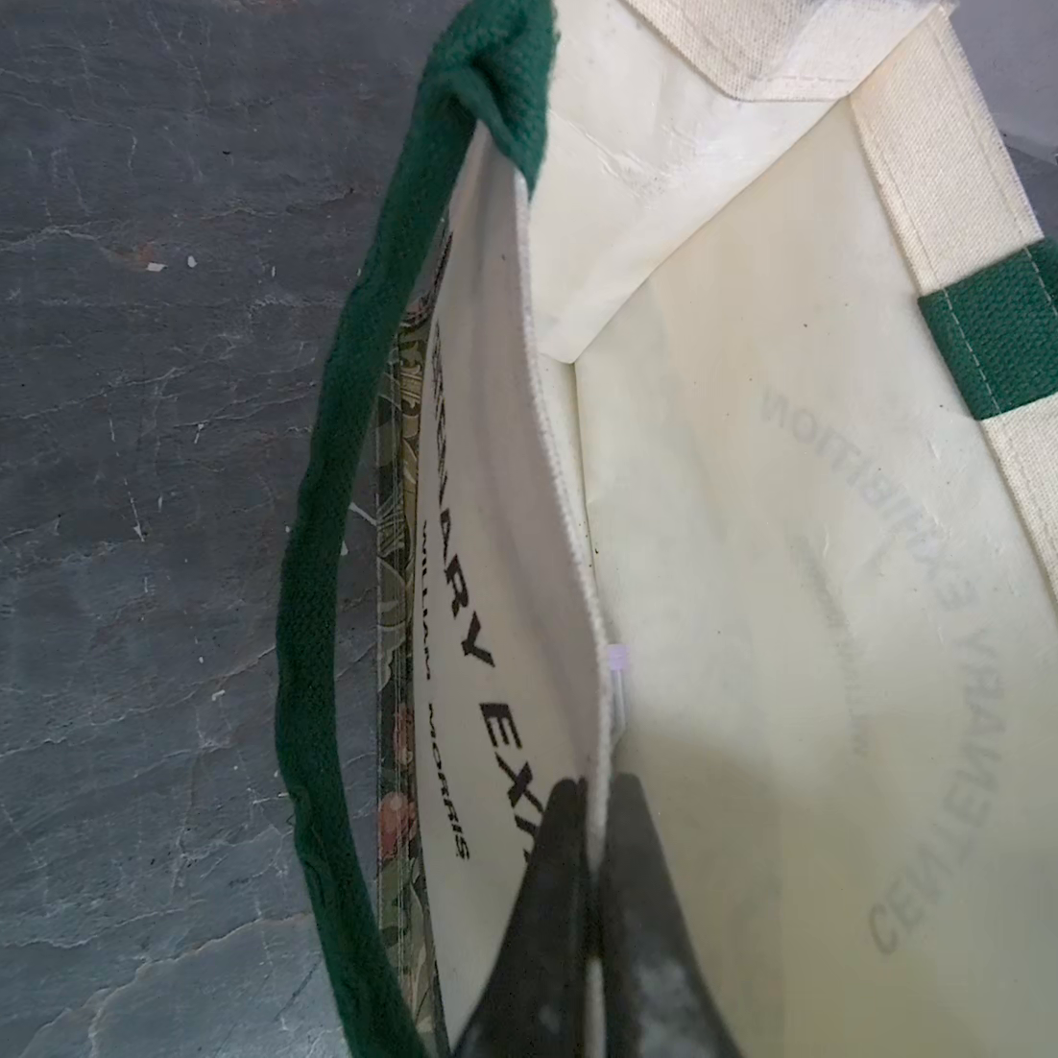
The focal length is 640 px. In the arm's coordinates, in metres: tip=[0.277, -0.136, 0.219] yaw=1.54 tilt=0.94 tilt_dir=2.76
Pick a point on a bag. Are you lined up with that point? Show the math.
Bag: at (801, 571)
Spot straight below the gripper: (391, 777)
Error right in the image ≈ 0.124 m
Error up in the image ≈ 0.066 m
Image right, in the arm's axes = (cos(yaw), sin(yaw)) = (cos(1.54), sin(1.54)) = (0.031, 1.000)
Image up, in the arm's axes = (-sin(yaw), cos(yaw)) = (-1.000, 0.031)
Move = error right · image right + error up · image up = 0.124 · (0.031, 1.000) + 0.066 · (-1.000, 0.031) = (-0.062, 0.126) m
New position = tip + move = (0.277, -0.136) + (-0.062, 0.126) = (0.215, -0.010) m
Distance to move = √((-0.062)² + 0.126²) = 0.140 m
Lined up (within 0.02 m)? 0.140 ≥ 0.02, so no
